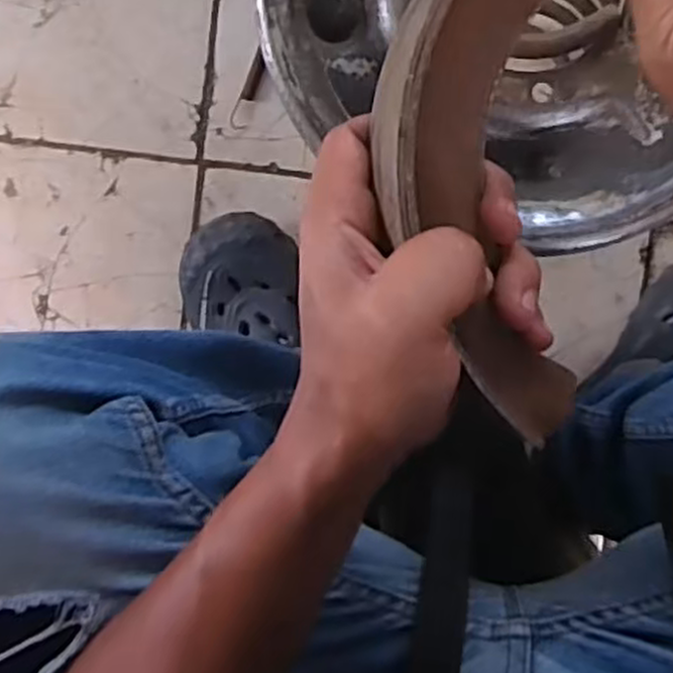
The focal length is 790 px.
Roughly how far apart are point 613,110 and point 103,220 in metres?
0.496

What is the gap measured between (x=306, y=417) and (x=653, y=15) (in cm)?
18.1

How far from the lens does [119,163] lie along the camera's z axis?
0.722 m

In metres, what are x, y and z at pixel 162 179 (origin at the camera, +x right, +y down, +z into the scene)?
(-0.158, -0.144, 0.715)

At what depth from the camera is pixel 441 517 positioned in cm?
46.2

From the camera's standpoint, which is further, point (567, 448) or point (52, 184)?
point (52, 184)

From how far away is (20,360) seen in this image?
360mm

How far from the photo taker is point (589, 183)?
0.414m

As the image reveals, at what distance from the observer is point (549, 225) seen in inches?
15.48

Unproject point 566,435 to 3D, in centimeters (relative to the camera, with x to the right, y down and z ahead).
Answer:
(17.2, 7.2, 60.4)

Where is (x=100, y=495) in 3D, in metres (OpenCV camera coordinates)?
(-0.097, 0.065, 0.339)

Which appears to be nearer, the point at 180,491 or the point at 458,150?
the point at 458,150

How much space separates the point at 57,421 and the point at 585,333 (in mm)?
495

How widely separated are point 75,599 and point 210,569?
7.5cm

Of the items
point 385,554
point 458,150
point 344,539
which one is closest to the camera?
point 458,150

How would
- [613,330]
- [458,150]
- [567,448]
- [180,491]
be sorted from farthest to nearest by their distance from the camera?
[613,330] → [567,448] → [180,491] → [458,150]

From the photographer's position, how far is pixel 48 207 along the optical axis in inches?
29.10

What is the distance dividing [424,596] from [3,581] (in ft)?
0.670

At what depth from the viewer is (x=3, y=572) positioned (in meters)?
0.321

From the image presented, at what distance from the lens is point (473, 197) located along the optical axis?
275mm

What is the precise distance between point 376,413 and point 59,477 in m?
0.147

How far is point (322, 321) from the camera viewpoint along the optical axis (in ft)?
0.861

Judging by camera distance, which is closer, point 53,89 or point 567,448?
point 567,448
